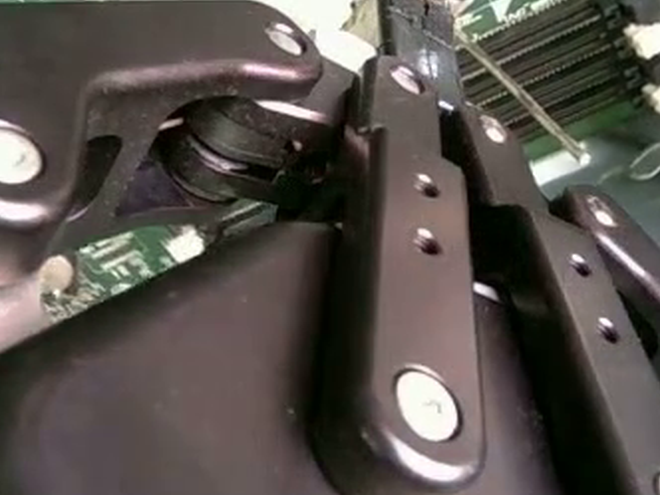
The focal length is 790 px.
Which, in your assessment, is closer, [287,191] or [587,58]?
[287,191]

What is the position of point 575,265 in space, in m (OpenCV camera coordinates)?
(0.032, 0.002, 0.103)

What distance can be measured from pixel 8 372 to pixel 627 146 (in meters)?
0.215

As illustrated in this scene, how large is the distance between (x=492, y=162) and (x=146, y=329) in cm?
7.2

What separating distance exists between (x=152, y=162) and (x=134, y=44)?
0.83 inches

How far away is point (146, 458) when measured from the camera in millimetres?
61

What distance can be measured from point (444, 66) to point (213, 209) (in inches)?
2.27

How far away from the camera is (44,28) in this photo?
9.0 cm

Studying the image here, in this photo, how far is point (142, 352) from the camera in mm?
68

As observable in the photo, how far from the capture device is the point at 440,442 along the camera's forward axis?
6.7 centimetres

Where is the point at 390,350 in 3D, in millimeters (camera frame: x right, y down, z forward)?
(6, 9, 72)

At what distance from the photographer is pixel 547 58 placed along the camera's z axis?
0.222m

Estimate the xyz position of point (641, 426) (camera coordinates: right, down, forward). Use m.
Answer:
(0.032, 0.018, 0.081)

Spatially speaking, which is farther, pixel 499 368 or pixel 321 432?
pixel 499 368

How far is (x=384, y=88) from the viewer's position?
0.123 metres

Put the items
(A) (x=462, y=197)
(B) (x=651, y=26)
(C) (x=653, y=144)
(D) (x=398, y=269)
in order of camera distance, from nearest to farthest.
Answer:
(D) (x=398, y=269) → (A) (x=462, y=197) → (B) (x=651, y=26) → (C) (x=653, y=144)

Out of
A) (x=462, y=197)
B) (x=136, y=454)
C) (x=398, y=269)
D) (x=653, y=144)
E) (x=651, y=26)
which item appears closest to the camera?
(x=136, y=454)

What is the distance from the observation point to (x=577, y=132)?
240 mm

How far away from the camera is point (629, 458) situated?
7.6 cm

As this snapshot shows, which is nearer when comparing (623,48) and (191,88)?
(191,88)

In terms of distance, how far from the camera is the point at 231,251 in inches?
3.41

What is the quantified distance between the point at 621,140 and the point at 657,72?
0.034 metres
